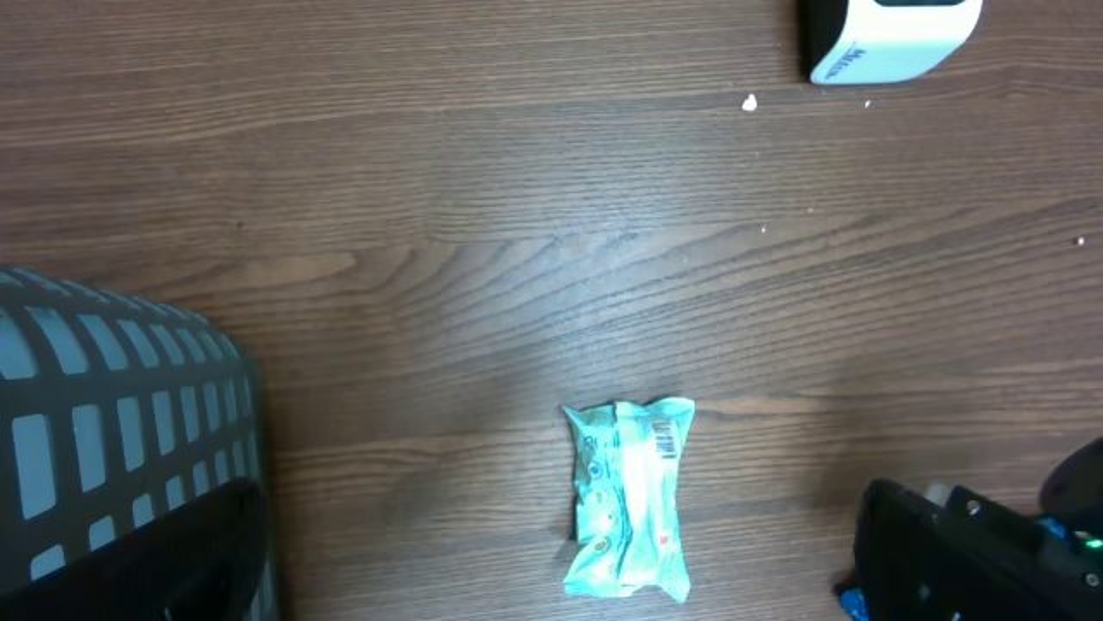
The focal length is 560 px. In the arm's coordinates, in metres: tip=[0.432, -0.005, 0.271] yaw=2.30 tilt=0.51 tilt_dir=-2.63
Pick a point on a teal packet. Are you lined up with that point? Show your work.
Teal packet: at (629, 437)
Spot straight below the gripper: (503, 378)
Offset right in the image ≈ 0.079 m
Offset up in the image ≈ -0.035 m
Image right, in the arm's axes = (cos(yaw), sin(yaw)) = (cos(2.30), sin(2.30)) = (-0.666, 0.746)
Image up, in the arm's axes = (-sin(yaw), cos(yaw)) = (-0.746, -0.666)
Move = offset right × image right + offset up × image up = 0.079 × (-0.666, 0.746) + (-0.035) × (-0.746, -0.666) = (-0.027, 0.082) m
New position = tip + move = (0.432, -0.005) + (-0.027, 0.082) = (0.405, 0.077) m
Length of the move = √((-0.027)² + 0.082²) = 0.086 m
Lined up (within 0.02 m)? 0.086 ≥ 0.02, so no
